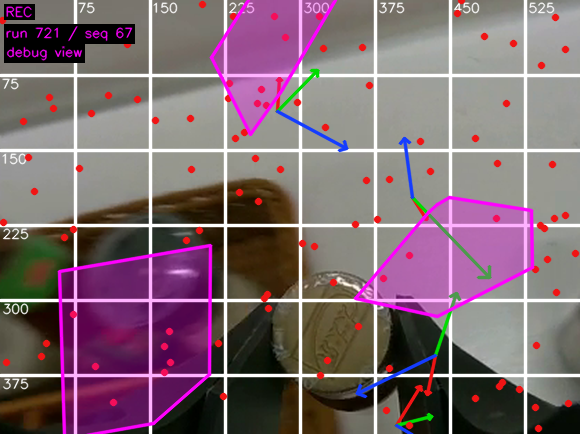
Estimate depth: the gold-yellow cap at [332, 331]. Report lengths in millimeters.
118

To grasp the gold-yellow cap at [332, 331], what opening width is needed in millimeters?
26

